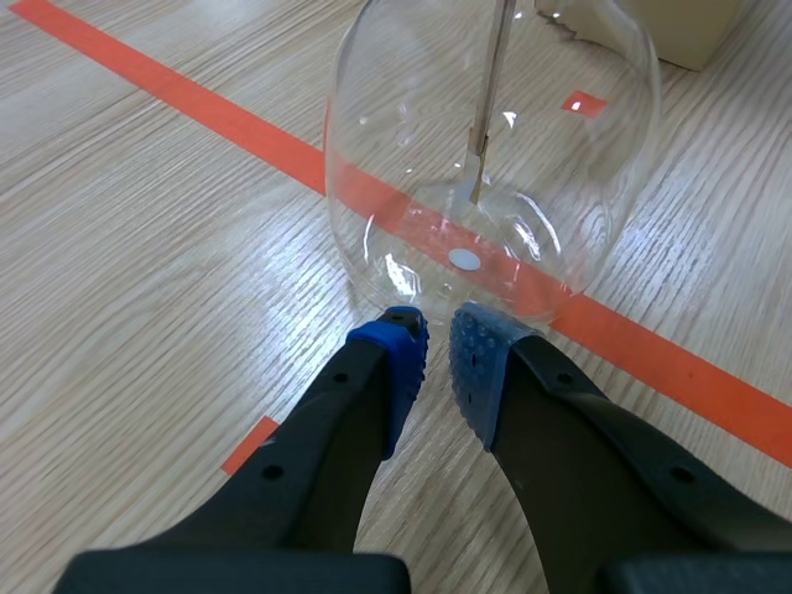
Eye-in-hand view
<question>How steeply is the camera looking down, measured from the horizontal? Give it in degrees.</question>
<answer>56</answer>
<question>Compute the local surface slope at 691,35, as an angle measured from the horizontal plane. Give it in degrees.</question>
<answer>89</answer>
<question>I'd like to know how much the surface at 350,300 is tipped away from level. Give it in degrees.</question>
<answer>0</answer>
